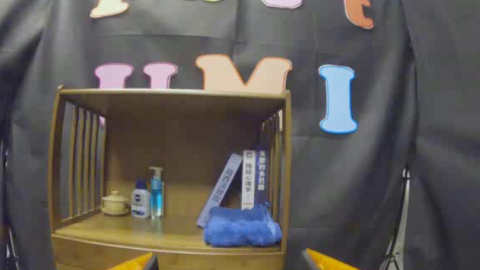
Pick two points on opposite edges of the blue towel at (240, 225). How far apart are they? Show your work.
Real span ≈ 15.9 cm
Opposite edges: (205, 225), (277, 225)
Apparent span = 277 − 205 = 72 px
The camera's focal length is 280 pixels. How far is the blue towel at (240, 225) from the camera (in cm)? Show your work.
Distance = focal length × real span / apparent span = 280 × 15.9 / 72 = 61.8 cm
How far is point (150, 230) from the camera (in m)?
0.669
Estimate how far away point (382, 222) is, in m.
1.031
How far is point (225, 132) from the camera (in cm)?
94.4
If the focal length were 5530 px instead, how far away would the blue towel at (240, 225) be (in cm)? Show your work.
Distance = focal length × real span / apparent span = 5530 × 15.9 / 72 = 1221.2 cm
